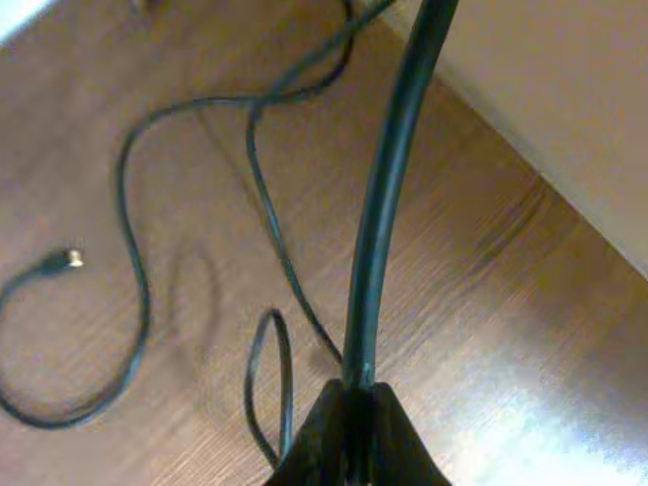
If I'm looking through this camera, how far away is the point at (35, 348)? A rough figure will do.
Answer:
36 centimeters
Quick one: depth of the point at (559, 24)? A rough figure will do.
Answer:
25 centimeters
What distance is the point at (330, 65) from the camera at? A rough figure will do.
Answer:
38 centimeters
Guess how far the point at (330, 443) is from the lens. A rough figure will do.
Answer:
7 centimeters
